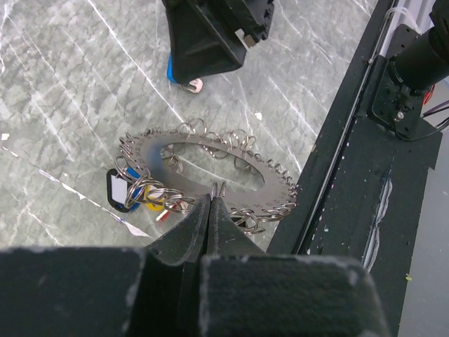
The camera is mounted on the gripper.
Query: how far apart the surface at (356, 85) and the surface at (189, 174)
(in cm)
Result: 26.9 centimetres
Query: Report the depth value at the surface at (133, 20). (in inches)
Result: 12.2 inches
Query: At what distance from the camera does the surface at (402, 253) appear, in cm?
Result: 29.9 centimetres
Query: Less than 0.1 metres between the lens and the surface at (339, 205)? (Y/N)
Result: N
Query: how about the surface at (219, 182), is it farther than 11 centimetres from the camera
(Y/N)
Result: Y
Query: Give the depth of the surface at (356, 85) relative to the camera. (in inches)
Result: 14.7 inches
